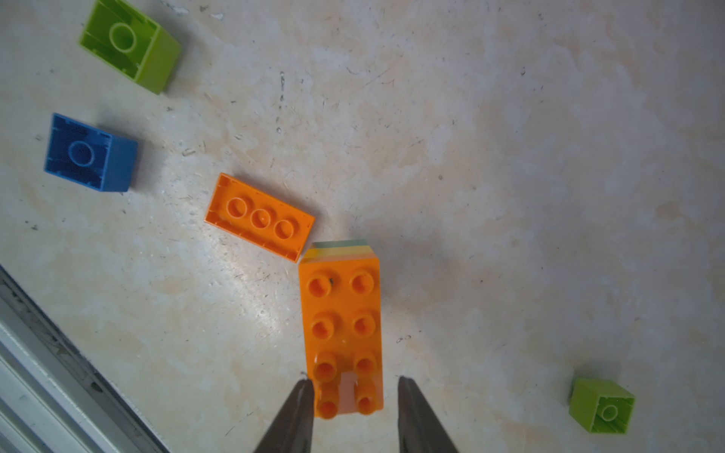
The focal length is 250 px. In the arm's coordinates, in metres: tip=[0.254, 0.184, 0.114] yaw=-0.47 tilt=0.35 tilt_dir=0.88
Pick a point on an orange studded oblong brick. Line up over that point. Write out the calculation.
Orange studded oblong brick: at (341, 333)
Going straight down, the gripper lands at: (356, 361)
Error right in the image ≈ -0.007 m
Error up in the image ≈ 0.012 m
Image right, in the arm's axes = (cos(yaw), sin(yaw)) = (cos(-0.47), sin(-0.47)) = (0.892, -0.453)
Image up, in the arm's axes = (-sin(yaw), cos(yaw)) = (0.453, 0.892)
Move = error right * image right + error up * image up = -0.007 * (0.892, -0.453) + 0.012 * (0.453, 0.892) = (-0.001, 0.014) m
Goal = tip + move = (0.254, 0.184) + (-0.001, 0.014) = (0.253, 0.198) m
Length of the move = sqrt((-0.001)^2 + 0.014^2) = 0.014 m
Lined up already (within 0.02 m)? 0.014 < 0.02, so yes
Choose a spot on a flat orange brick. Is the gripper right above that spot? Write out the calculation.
Flat orange brick: at (259, 218)
Going straight down, the gripper lands at: (356, 361)
Error right in the image ≈ -0.062 m
Error up in the image ≈ 0.055 m
Image right, in the arm's axes = (cos(yaw), sin(yaw)) = (cos(-0.47), sin(-0.47)) = (0.892, -0.453)
Image up, in the arm's axes = (-sin(yaw), cos(yaw)) = (0.453, 0.892)
Move = error right * image right + error up * image up = -0.062 * (0.892, -0.453) + 0.055 * (0.453, 0.892) = (-0.030, 0.077) m
Goal = tip + move = (0.254, 0.184) + (-0.030, 0.077) = (0.224, 0.261) m
Length of the move = sqrt((-0.030)^2 + 0.077^2) = 0.083 m
Lined up (within 0.02 m)? 0.083 >= 0.02, so no
